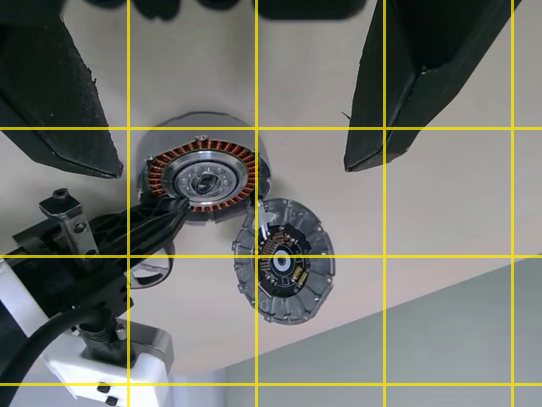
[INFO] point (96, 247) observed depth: 16.5 cm
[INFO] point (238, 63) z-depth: 17.0 cm
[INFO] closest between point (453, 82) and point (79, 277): point (453, 82)
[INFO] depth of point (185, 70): 16.8 cm
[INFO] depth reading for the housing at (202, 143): 18.3 cm
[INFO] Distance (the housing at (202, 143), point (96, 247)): 7.5 cm
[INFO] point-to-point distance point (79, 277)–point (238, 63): 13.1 cm
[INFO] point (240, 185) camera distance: 21.2 cm
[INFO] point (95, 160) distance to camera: 9.1 cm
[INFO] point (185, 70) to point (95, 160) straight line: 9.3 cm
